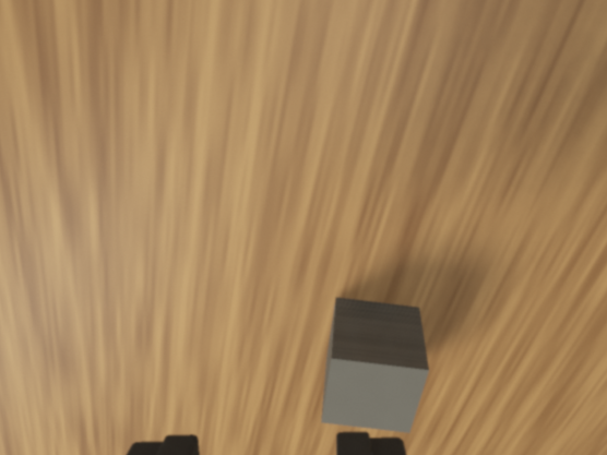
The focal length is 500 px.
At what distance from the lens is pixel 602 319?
142 mm

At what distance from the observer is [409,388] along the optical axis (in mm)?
129

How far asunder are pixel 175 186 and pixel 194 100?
2.4cm

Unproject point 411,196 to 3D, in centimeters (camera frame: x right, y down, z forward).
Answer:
(2.8, -0.8, 12.9)

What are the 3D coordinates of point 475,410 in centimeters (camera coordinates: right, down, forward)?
(5.9, 6.3, 16.7)

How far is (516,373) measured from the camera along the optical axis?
15.6 centimetres

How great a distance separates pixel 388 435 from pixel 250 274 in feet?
0.27

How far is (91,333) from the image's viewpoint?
16.5cm

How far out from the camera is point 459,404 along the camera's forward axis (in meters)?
0.17

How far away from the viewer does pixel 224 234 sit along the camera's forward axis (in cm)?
14.0

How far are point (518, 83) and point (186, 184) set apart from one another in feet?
0.28

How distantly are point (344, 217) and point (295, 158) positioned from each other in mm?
21

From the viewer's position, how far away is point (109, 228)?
0.14 meters

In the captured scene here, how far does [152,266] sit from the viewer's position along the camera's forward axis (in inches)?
5.84

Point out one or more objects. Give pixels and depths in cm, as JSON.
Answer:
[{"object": "block", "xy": [375, 366], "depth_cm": 12.6}]
